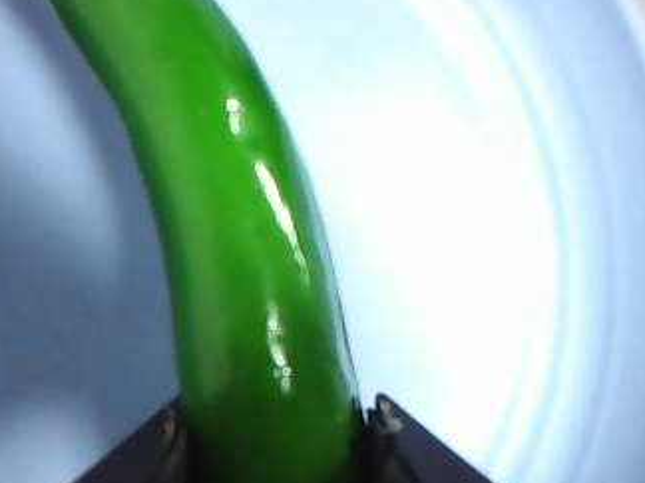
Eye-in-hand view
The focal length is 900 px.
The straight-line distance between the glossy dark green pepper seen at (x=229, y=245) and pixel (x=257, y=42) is 13.9 cm.
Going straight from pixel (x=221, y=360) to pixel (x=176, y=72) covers 4.3 cm.
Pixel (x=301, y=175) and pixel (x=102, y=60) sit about 3.7 cm from each other.
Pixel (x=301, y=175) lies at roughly 13.7 cm from the camera.
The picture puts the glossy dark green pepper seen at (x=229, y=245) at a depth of 12.8 cm.
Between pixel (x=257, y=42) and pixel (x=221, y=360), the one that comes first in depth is pixel (x=221, y=360).
